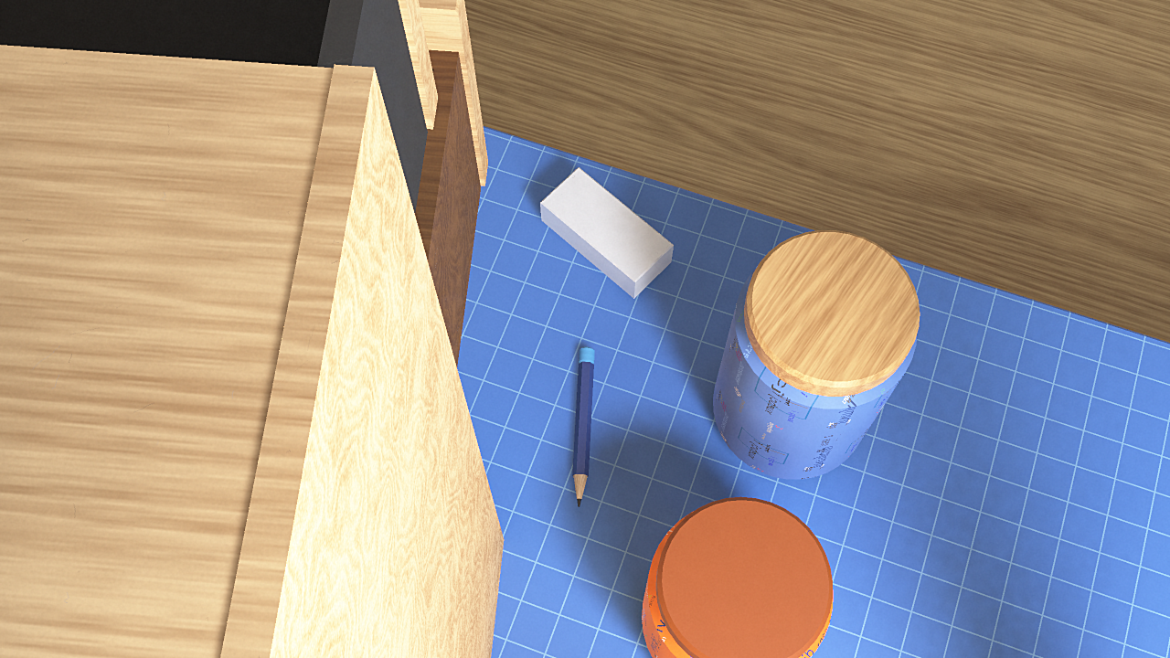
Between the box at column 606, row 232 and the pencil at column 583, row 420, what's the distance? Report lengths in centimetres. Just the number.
10.4
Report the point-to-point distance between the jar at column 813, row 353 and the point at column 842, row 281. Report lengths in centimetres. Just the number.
3.6
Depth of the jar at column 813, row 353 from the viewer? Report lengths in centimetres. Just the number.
53.0
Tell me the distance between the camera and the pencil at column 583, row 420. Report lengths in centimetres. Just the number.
65.3
